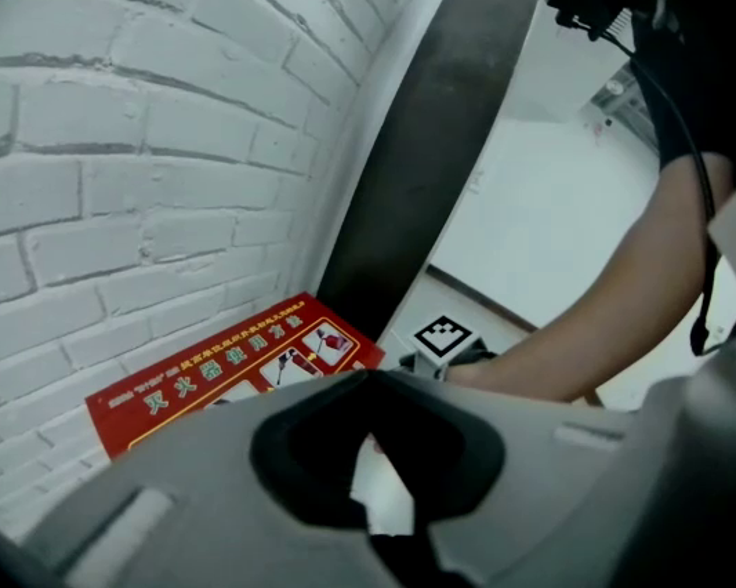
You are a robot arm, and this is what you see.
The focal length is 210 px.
camera to the dark upright panel at x=435, y=126 longer than camera to point x=530, y=198? (yes/no) no
i need the depth for point x=283, y=256
Answer in centimeters. Roughly is fine. It's roughly 38 cm from the lens.
Distance, the dark upright panel at x=435, y=126 to point x=289, y=250? Answer in centimeters. Roughly is fine. It comes to 37 cm.
camera to point x=289, y=250 distance pls
Answer in centimeters. Roughly is fine. I'd estimate 38 cm.
Could you tell me how far apart point x=322, y=224 and point x=530, y=198 really are? Answer in centimeters. Roughly is fine. It comes to 297 cm.
Could you estimate how far point x=379, y=278 is from the camera? Answer in centimeters. Roughly is fine. Roughly 43 cm.
How far is point x=322, y=224 from me, looking through this camera? Answer in centimeters. Roughly is fine. 40 cm from the camera.
